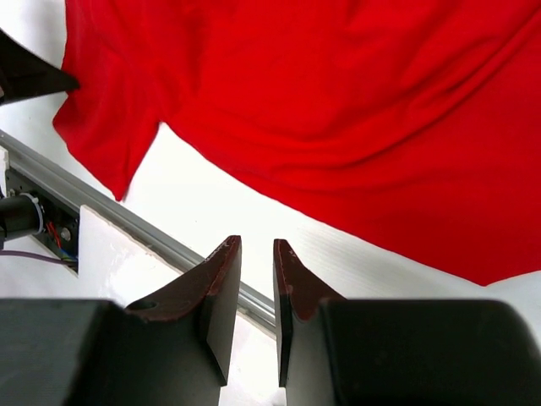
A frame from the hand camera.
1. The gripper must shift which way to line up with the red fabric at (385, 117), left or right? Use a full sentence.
To line up with the red fabric at (385, 117), the gripper must shift right.
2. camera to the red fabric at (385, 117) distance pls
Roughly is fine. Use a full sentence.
The depth of the red fabric at (385, 117) is 9 inches.
